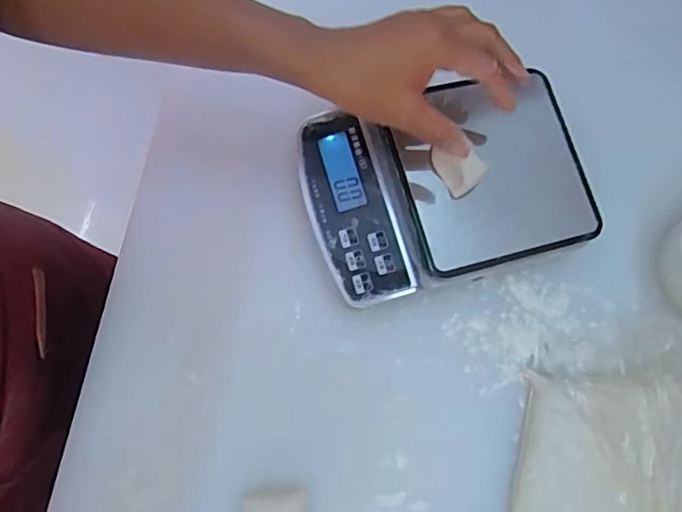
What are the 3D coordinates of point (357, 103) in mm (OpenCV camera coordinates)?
(10, -96, 349)

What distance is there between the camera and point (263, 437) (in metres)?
0.409

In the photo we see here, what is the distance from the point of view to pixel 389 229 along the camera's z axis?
0.424 m

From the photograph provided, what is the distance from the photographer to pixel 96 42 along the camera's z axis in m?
0.335

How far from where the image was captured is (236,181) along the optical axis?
1.440 feet

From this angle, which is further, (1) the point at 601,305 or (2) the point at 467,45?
(1) the point at 601,305

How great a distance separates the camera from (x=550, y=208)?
17.17 inches

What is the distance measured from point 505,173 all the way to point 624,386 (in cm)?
18.8

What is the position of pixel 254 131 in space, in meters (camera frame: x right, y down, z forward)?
(-0.067, -0.097, 0.436)

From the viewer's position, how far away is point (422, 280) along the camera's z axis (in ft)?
1.374

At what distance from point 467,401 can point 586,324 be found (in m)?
0.123

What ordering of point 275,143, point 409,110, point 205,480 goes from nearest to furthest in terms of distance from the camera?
point 409,110
point 205,480
point 275,143

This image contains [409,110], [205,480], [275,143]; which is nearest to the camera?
[409,110]

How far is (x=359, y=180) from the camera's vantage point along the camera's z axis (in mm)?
433

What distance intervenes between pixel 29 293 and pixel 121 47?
0.613 feet

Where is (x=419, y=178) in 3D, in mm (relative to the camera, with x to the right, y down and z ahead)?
(68, -66, 480)

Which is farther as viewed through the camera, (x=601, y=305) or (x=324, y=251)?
(x=601, y=305)

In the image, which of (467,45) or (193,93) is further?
(193,93)

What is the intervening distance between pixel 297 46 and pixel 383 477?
0.306m

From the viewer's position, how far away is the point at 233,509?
39.4 cm

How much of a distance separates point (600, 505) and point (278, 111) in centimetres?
37.6

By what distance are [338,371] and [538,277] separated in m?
0.186

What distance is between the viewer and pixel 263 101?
1.424ft
